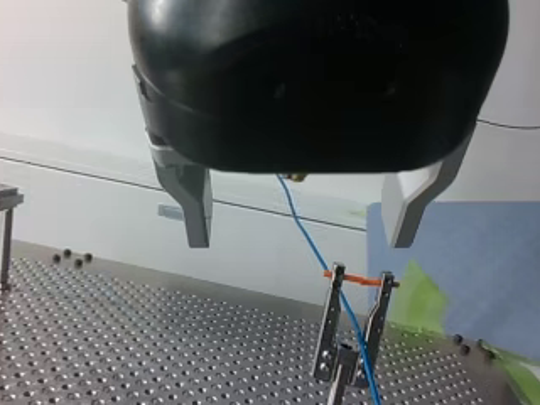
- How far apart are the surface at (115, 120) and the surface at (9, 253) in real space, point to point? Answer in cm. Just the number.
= 85.0
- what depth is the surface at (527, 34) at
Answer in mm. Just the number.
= 1196
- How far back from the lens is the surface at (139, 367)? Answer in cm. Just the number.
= 44.4
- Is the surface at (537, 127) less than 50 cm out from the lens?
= no
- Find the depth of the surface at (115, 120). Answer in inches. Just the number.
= 52.8
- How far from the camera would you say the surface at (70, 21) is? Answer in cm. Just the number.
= 130.8
